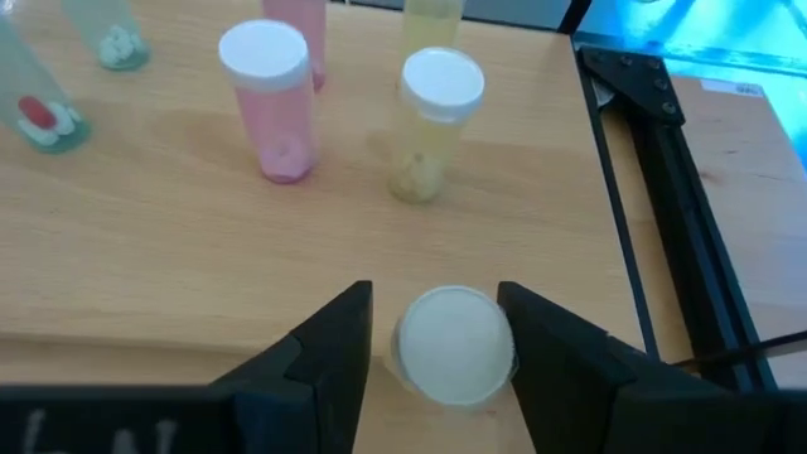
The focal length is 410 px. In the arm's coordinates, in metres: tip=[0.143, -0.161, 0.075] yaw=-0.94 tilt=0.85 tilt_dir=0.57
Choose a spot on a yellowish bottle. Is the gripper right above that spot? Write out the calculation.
Yellowish bottle: at (431, 125)
Where the gripper would land: (442, 293)
Error right in the image ≈ -0.003 m
Error up in the image ≈ 0.054 m
Image right, in the arm's axes = (cos(yaw), sin(yaw)) = (cos(-0.94), sin(-0.94)) = (0.590, -0.808)
Image up, in the arm's axes = (-sin(yaw), cos(yaw)) = (0.808, 0.590)
Move = error right × image right + error up × image up = -0.003 × (0.590, -0.808) + 0.054 × (0.808, 0.590) = (0.042, 0.034) m
Target = tip + move = (0.143, -0.161) + (0.042, 0.034) = (0.185, -0.127) m
Distance to move = √(0.042² + 0.034²) = 0.054 m
Lined up (within 0.02 m)? 0.054 ≥ 0.02, so no
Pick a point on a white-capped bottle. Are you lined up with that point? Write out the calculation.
White-capped bottle: at (454, 343)
Where the gripper would land: (442, 293)
Error right in the image ≈ 0.000 m
Error up in the image ≈ -0.015 m
Image right, in the arm's axes = (cos(yaw), sin(yaw)) = (cos(-0.94), sin(-0.94)) = (0.590, -0.808)
Image up, in the arm's axes = (-sin(yaw), cos(yaw)) = (0.808, 0.590)
Move = error right × image right + error up × image up = 0.000 × (0.590, -0.808) + (-0.015) × (0.808, 0.590) = (-0.012, -0.009) m
Target = tip + move = (0.143, -0.161) + (-0.012, -0.009) = (0.131, -0.170) m
Distance to move = √((-0.012)² + (-0.009)²) = 0.015 m
Lined up (within 0.02 m)? 0.015 < 0.02, so yes
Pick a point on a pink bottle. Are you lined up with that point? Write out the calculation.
Pink bottle: at (271, 98)
Where the gripper would land: (442, 293)
Error right in the image ≈ -0.053 m
Error up in the image ≈ 0.061 m
Image right, in the arm's axes = (cos(yaw), sin(yaw)) = (cos(-0.94), sin(-0.94)) = (0.590, -0.808)
Image up, in the arm's axes = (-sin(yaw), cos(yaw)) = (0.808, 0.590)
Move = error right × image right + error up × image up = -0.053 × (0.590, -0.808) + 0.061 × (0.808, 0.590) = (0.018, 0.079) m
Target = tip + move = (0.143, -0.161) + (0.018, 0.079) = (0.161, -0.082) m
Distance to move = √(0.018² + 0.079²) = 0.081 m
Lined up (within 0.02 m)? 0.081 ≥ 0.02, so no
